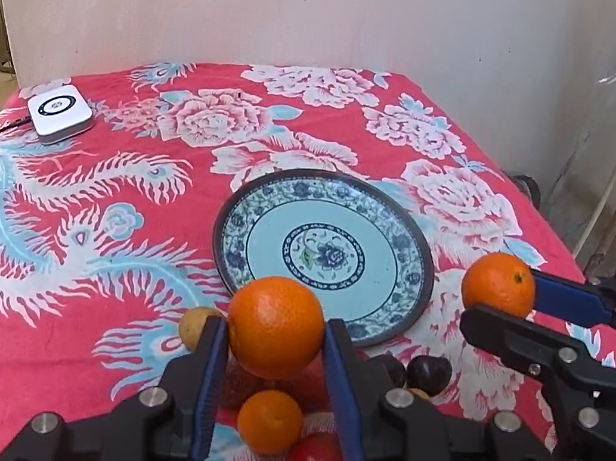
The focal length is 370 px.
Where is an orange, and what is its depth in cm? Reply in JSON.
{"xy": [275, 315], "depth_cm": 10.9}
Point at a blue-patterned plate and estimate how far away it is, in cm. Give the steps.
Location: (324, 229)
Endpoints: (224, 206), (431, 293)
Size in pixels = sqrt((431 - 224)^2 + (293 - 206)^2) = 225 px
Physical size ≈ 15.0 cm
Depth = focal length * physical size / size in pixels = 370 * 15.0 / 225 = 24.7 cm
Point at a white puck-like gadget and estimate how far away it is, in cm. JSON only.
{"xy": [59, 113], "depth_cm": 30.6}
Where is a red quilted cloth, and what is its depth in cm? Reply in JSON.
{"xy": [73, 258], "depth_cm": 21.9}
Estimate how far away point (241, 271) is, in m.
0.223
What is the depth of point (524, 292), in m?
0.120
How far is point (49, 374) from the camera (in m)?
0.166
